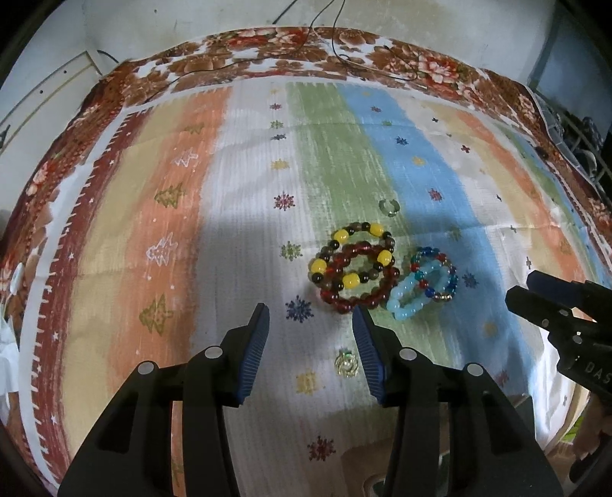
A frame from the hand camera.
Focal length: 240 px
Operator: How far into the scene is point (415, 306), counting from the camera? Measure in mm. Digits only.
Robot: 196
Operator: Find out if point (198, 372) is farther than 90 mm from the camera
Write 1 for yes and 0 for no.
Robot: 0
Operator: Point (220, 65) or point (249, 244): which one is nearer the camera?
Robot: point (249, 244)
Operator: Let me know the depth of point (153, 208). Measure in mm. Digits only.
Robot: 226
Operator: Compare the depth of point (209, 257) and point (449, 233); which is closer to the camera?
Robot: point (209, 257)
